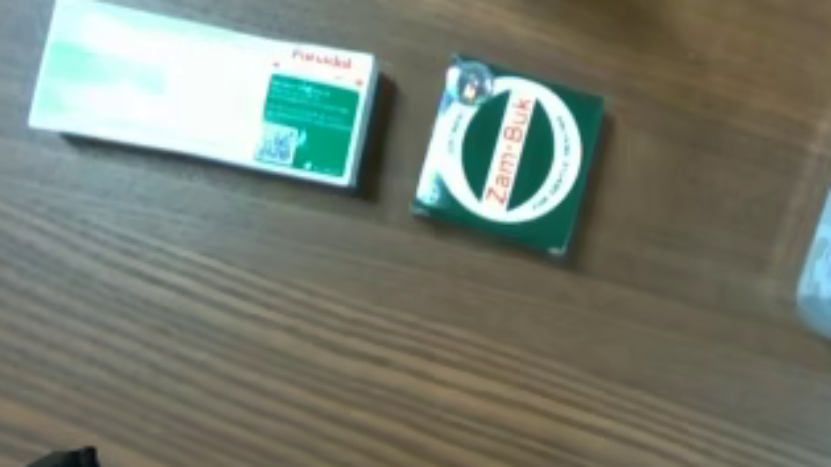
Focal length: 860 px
[request] Would you mind estimating how wide the small green Zam-Buk box at <515, 133> is?
(A) 6.2 centimetres
(B) 29.5 centimetres
(C) 13.5 centimetres
[reply] A
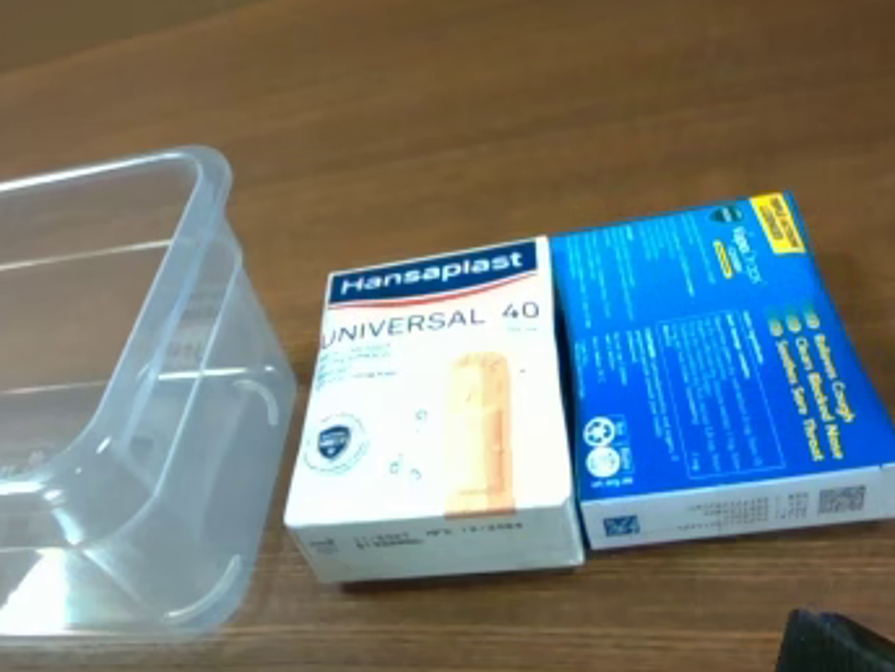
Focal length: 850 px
[request] Would you mind estimating how wide the blue box is?
(A) 2.4 centimetres
(B) 7.6 centimetres
(C) 13.4 centimetres
(D) 4.3 centimetres
[reply] B
